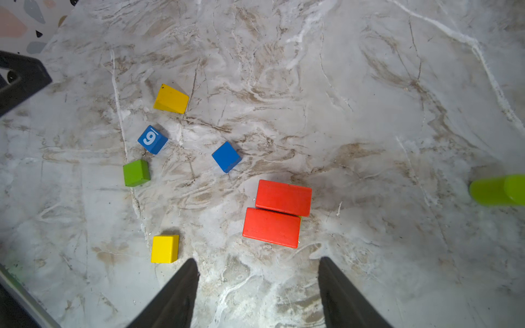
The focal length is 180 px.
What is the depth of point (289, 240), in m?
0.192
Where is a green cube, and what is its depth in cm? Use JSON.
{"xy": [135, 170], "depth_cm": 26.8}
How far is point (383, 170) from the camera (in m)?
0.237
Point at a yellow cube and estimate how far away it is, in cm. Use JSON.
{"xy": [165, 249], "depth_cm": 23.8}
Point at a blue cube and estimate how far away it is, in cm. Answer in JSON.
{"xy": [227, 157], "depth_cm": 25.4}
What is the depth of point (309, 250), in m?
0.229
